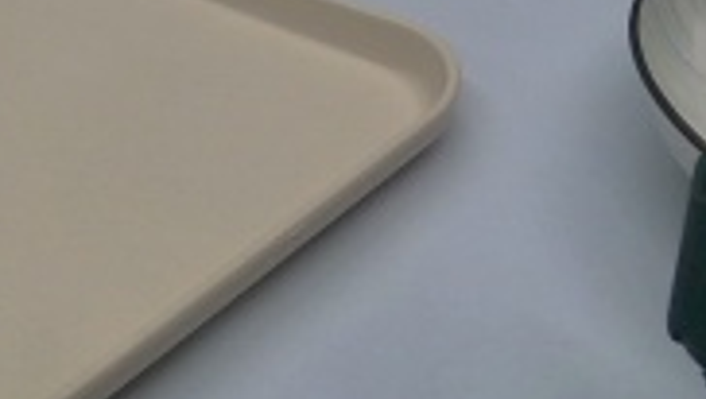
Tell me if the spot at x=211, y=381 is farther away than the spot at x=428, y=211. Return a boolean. false
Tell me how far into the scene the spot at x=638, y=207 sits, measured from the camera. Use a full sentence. The spot at x=638, y=207 has a depth from the camera of 7.8 in.
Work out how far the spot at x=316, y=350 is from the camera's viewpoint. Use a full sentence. The picture puts the spot at x=316, y=350 at a depth of 6.5 in.
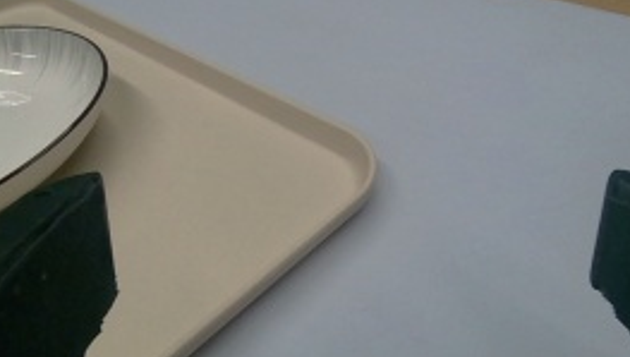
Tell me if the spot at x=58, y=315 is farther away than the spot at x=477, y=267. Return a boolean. false
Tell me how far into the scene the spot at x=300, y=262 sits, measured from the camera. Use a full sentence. The spot at x=300, y=262 has a depth from the camera of 8.0 in.
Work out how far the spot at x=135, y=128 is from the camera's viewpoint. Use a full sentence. The picture puts the spot at x=135, y=128 at a depth of 10.8 in.
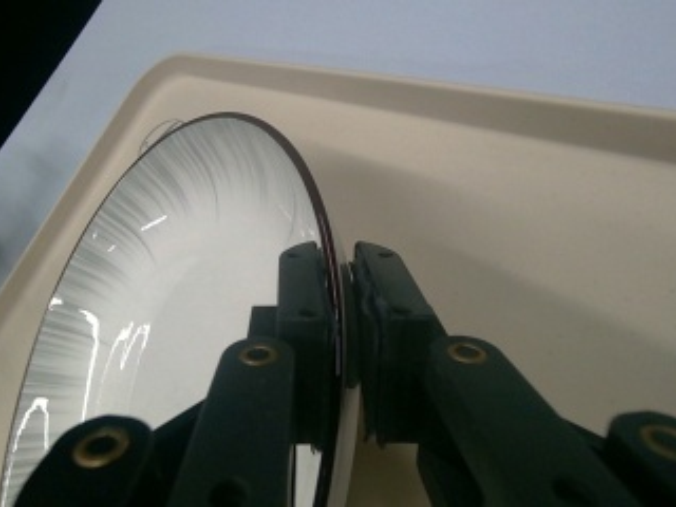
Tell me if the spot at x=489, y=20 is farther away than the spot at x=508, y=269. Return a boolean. true
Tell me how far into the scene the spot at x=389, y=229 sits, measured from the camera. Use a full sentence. The spot at x=389, y=229 has a depth from the camera of 6.3 in.
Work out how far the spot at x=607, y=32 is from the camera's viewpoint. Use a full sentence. The picture puts the spot at x=607, y=32 at a depth of 6.0 in.
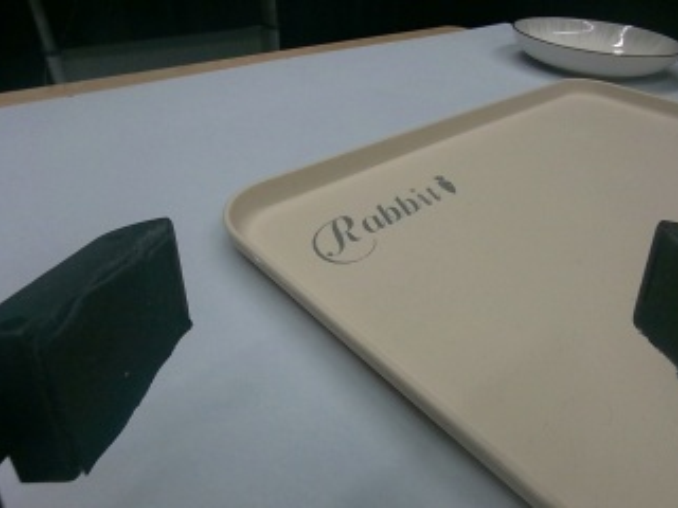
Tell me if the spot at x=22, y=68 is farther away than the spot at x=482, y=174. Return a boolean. true
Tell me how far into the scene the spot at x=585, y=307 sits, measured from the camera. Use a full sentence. The spot at x=585, y=307 has a depth from the camera of 6.9 in.
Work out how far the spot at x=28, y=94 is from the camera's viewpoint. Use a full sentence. The picture puts the spot at x=28, y=94 at a depth of 15.5 in.
